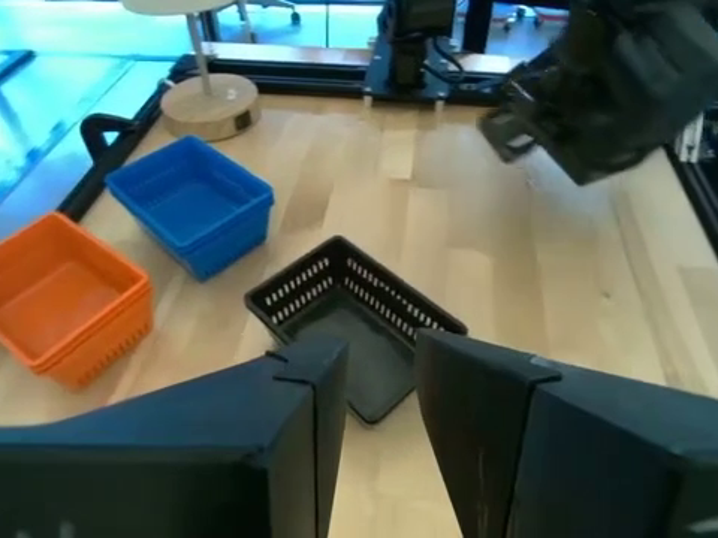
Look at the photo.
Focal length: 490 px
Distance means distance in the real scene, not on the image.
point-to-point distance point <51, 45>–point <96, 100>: 35.2 inches.
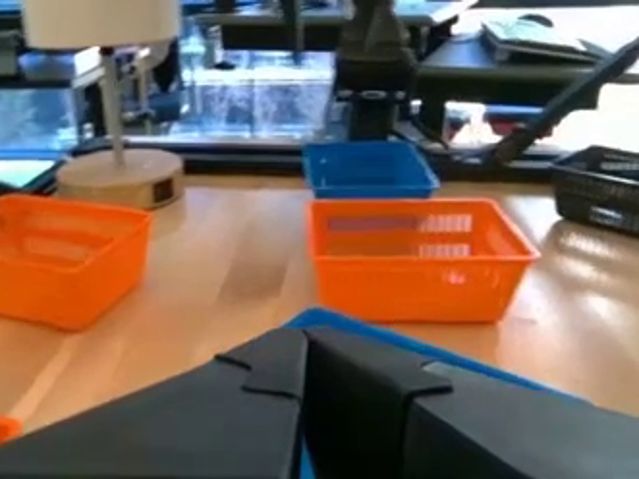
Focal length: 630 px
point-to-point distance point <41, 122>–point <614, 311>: 149.3 inches.
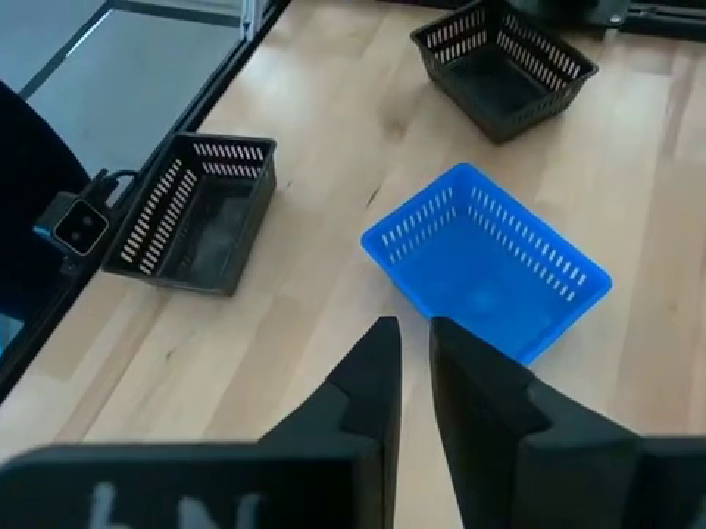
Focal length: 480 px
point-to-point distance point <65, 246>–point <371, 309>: 11.4 inches.
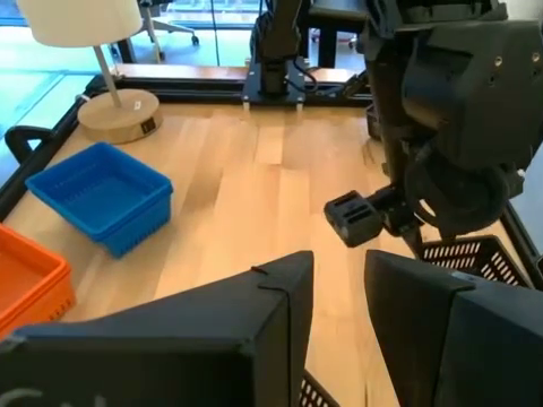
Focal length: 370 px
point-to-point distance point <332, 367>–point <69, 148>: 23.0 inches.
